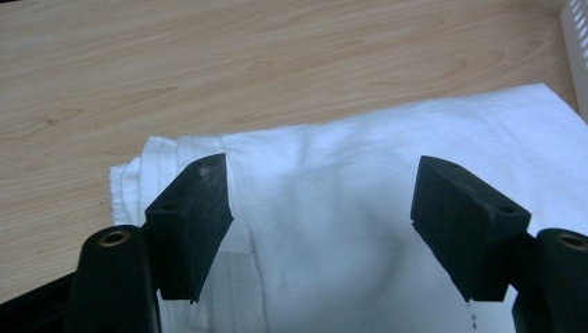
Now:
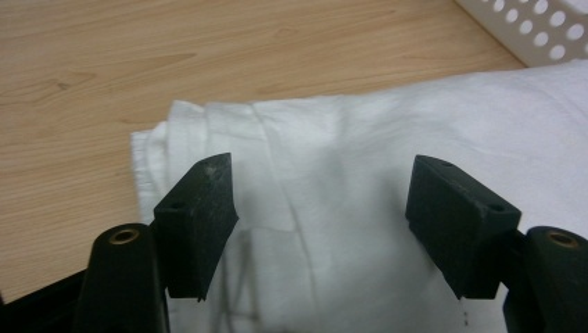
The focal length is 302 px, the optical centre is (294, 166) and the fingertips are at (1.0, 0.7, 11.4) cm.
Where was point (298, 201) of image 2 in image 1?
[256, 226]
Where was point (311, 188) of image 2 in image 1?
[268, 213]
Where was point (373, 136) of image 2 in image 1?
[327, 164]
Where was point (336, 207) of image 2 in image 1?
[289, 229]
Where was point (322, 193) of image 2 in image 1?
[277, 217]
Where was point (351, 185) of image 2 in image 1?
[302, 208]
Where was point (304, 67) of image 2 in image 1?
[277, 96]
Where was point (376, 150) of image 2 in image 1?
[328, 176]
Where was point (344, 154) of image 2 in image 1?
[300, 181]
